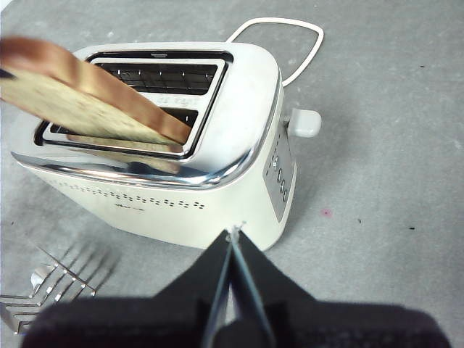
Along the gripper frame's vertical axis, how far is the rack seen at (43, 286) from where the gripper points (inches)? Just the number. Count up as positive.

-8.9

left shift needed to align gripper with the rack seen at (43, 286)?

Yes

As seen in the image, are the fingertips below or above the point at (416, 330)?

Above

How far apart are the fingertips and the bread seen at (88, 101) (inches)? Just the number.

5.3

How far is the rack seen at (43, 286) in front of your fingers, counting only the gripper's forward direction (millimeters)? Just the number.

237

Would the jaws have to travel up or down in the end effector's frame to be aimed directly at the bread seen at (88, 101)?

up

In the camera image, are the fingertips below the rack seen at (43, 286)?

No

